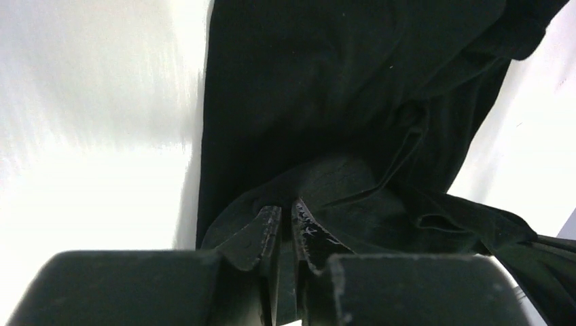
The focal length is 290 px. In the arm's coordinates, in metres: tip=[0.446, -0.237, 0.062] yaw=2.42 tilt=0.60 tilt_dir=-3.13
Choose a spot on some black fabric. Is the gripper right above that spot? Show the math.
Black fabric: at (352, 84)
Going straight down, the gripper lands at: (256, 169)
Gap right in the picture ≈ 0.065 m
Gap up in the picture ≈ 0.047 m
Picture right, in the arm's axes = (cos(yaw), sin(yaw)) = (cos(2.42), sin(2.42)) = (-0.751, 0.661)
Picture up, in the arm's axes = (-sin(yaw), cos(yaw)) = (-0.661, -0.751)
Move = gap right * picture right + gap up * picture up = 0.065 * (-0.751, 0.661) + 0.047 * (-0.661, -0.751) = (-0.080, 0.008) m
Goal = tip + move = (0.446, -0.237) + (-0.080, 0.008) = (0.366, -0.229) m
Distance to move = sqrt((-0.080)^2 + 0.008^2) = 0.080 m
Lined up (within 0.02 m)? 0.080 >= 0.02, so no
